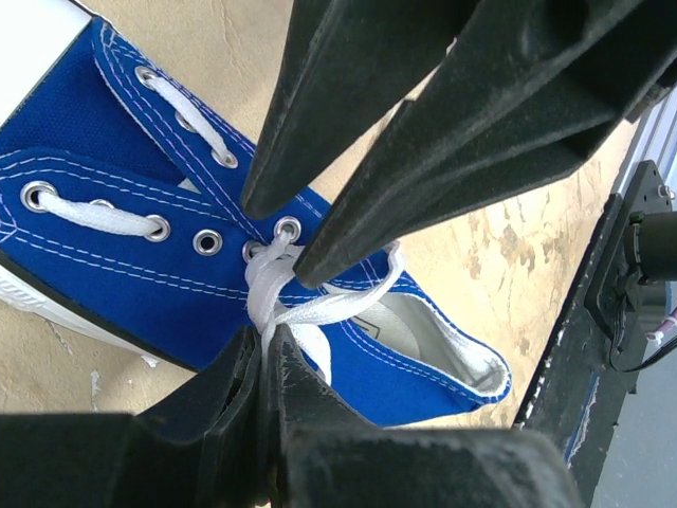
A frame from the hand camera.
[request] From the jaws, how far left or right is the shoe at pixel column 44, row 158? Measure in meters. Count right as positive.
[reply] -0.06
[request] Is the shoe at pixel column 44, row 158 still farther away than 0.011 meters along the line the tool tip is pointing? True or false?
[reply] True.
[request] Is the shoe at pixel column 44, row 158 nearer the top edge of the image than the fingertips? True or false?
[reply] True.
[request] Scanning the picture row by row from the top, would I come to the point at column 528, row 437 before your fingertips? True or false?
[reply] False.
